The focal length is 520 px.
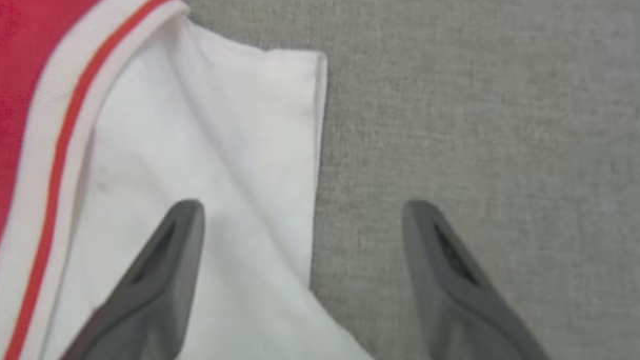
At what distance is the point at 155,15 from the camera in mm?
145

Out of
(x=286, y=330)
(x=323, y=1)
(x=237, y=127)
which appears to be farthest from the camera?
(x=323, y=1)

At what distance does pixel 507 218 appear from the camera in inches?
5.98

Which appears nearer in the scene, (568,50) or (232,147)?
(232,147)

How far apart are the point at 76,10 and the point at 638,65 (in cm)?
17.7

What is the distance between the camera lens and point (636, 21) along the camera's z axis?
17.8cm

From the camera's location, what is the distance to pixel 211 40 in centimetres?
16.0

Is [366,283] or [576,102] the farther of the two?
[576,102]

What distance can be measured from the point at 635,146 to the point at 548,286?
2.14 inches

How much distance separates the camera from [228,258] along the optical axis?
5.11 inches

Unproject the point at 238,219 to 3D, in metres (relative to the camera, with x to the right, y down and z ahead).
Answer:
(-0.021, 0.010, 0.132)

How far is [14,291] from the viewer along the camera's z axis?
131 mm

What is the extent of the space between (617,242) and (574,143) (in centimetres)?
3.2

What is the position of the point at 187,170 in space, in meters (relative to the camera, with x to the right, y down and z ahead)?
(-0.035, -0.003, 0.136)

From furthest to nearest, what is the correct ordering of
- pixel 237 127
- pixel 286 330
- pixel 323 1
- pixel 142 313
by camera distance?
pixel 323 1 → pixel 237 127 → pixel 286 330 → pixel 142 313

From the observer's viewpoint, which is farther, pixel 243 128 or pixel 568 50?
pixel 568 50

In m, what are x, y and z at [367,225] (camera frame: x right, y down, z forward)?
(0.014, 0.013, 0.149)

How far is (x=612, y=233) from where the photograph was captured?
152mm

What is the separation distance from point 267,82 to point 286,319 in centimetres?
7.1

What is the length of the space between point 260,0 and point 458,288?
121 mm

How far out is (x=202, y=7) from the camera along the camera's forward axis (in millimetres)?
167

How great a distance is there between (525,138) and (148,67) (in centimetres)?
11.4

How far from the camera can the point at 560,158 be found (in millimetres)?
159
